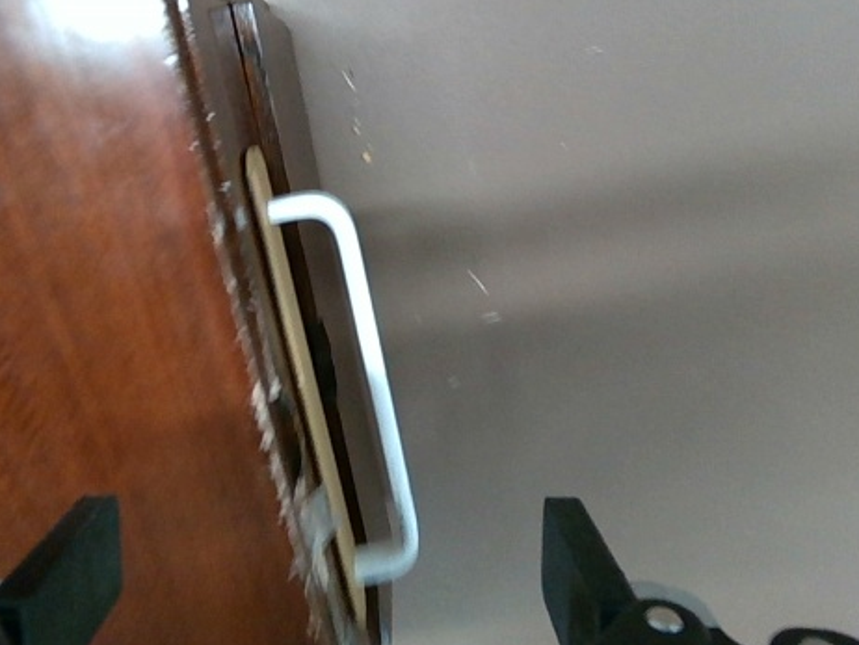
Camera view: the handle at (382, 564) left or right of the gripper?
Right.

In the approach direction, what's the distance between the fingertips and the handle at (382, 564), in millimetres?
129 millimeters.

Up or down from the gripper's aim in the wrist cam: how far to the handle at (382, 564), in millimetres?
Down by 84 millimeters.

